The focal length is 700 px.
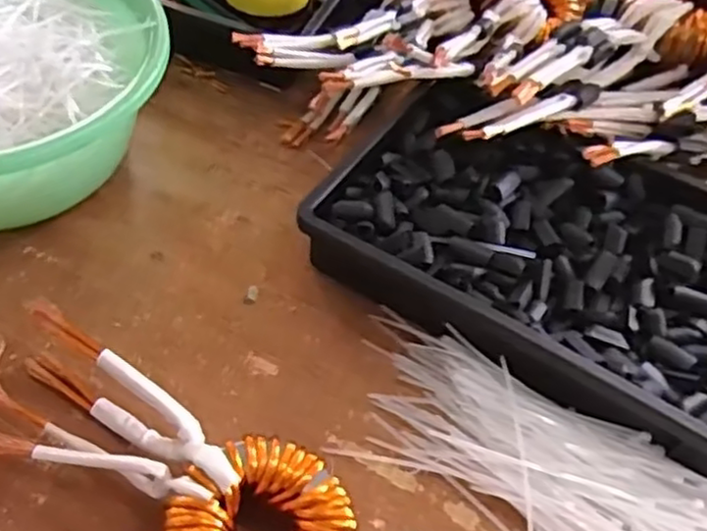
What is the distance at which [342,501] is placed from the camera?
42.5 centimetres

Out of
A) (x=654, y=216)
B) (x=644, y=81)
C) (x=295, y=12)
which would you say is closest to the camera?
(x=654, y=216)

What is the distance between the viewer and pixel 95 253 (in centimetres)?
56.2

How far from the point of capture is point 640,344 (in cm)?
55.6

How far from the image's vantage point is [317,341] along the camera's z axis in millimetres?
546

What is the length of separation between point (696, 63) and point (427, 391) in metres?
0.40

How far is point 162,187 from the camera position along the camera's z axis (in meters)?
0.62

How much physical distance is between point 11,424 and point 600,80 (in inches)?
22.54

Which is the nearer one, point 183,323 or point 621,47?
point 183,323

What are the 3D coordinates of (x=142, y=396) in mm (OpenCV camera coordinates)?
(-141, 87, 449)

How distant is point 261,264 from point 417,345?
0.475 feet

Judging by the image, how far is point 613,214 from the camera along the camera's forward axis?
2.032 ft

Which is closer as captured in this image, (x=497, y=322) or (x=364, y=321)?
(x=497, y=322)

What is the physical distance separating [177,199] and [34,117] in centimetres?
14.2

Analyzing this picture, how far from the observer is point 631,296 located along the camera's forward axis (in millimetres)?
589

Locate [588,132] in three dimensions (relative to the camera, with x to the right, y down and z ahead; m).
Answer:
(0.195, -0.111, 0.638)

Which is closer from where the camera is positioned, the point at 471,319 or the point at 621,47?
the point at 471,319

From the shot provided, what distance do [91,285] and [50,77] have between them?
170 millimetres

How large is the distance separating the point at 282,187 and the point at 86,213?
7.05 inches

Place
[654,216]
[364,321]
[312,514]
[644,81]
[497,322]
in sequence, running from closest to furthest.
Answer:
[312,514]
[497,322]
[364,321]
[654,216]
[644,81]

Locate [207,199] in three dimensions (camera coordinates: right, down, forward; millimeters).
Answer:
(-134, -59, 628)

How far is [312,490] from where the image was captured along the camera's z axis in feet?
1.39

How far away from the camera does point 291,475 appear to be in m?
0.42
